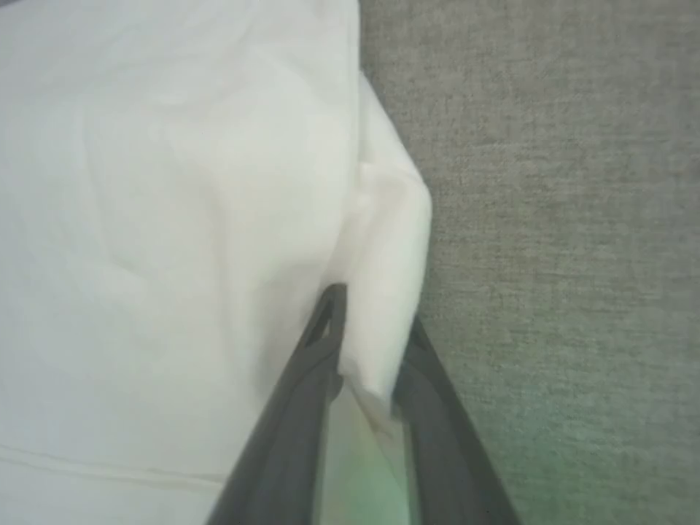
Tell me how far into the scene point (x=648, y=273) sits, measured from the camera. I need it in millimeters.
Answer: Estimated at 87 mm.
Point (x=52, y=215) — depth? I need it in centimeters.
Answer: Maybe 13.6 cm.
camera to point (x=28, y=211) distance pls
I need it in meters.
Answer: The camera is 0.140 m from point (x=28, y=211).
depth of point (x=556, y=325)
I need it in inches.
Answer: 3.7 in.
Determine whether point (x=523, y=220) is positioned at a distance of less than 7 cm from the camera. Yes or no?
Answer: no
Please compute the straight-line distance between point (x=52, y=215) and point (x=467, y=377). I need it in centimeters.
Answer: 15.9 cm
